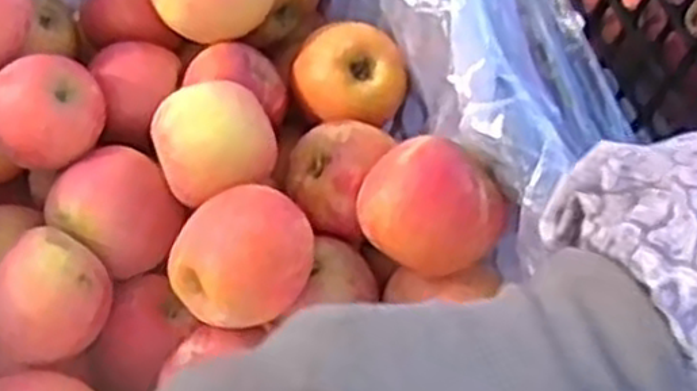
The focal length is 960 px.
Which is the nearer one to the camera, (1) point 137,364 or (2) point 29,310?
(2) point 29,310

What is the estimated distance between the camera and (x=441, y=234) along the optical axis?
0.447 meters

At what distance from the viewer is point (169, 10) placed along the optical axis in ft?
1.689

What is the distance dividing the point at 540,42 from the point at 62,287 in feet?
0.875

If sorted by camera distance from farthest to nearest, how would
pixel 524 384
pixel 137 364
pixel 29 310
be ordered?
1. pixel 137 364
2. pixel 29 310
3. pixel 524 384

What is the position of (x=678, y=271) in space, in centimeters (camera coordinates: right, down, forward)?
(8.8, 2.0, 27.8)

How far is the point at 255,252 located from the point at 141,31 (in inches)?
7.27

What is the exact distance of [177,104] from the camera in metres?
0.463

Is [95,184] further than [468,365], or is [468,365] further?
[95,184]

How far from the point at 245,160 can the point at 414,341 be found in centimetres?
20.3

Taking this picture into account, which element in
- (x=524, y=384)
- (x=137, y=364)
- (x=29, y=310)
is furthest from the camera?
(x=137, y=364)

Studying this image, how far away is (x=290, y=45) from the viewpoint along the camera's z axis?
61.1 cm

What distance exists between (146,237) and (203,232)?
58 mm

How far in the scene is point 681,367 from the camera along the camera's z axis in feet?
0.932

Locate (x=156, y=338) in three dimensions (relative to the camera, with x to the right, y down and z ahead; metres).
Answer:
(-0.097, 0.073, 0.482)

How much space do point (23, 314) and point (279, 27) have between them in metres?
0.250

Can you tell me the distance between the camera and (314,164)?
497 mm

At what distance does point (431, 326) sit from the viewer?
0.926 feet

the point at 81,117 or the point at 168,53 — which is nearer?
the point at 81,117

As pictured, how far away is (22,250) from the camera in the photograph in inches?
17.63

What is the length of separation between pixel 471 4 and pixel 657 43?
263mm

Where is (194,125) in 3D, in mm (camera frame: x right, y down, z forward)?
(-74, -34, 456)

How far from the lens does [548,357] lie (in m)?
0.277
